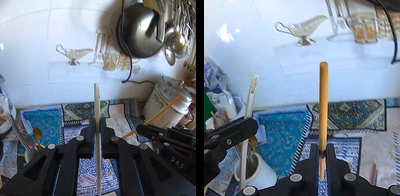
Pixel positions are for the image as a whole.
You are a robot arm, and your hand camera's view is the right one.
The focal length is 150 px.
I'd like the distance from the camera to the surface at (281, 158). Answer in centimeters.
42.3 centimeters.

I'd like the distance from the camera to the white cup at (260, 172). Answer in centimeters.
31.4 centimeters.

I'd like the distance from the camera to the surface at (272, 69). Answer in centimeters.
44.5 centimeters.

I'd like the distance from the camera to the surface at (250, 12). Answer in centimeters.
33.4 centimeters.

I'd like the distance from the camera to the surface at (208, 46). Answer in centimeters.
46.2 centimeters.

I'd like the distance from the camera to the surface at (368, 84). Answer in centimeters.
36.8 centimeters.

